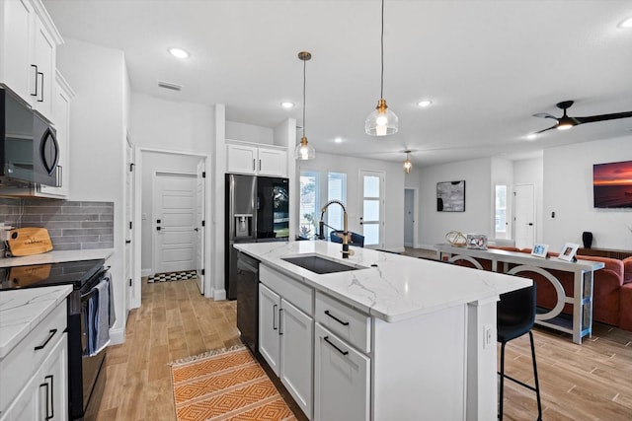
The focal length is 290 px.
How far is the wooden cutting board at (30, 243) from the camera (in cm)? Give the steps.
Edge pixels: (6, 243), (51, 238)
Physical size ≈ 34.7 cm
Size in pixels = √((51 - 6)² + (243 - 238)²) = 45 px
Distance = focal length × physical size / size in pixels = 290 × 34.7 / 45 = 223.6 cm
